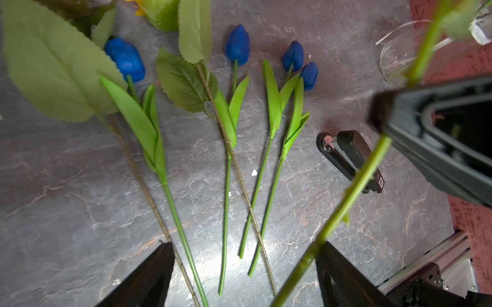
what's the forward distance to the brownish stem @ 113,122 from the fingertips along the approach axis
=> Around 4.9 inches
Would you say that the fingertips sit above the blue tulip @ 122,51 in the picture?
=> No
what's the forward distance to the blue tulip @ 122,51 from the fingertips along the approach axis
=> Around 5.5 inches
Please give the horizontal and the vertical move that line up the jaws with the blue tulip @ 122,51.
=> Left 4.9 inches; up 3.7 inches
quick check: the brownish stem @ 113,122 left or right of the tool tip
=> Left
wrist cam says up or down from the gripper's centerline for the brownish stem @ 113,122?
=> Up
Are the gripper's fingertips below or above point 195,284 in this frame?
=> Above
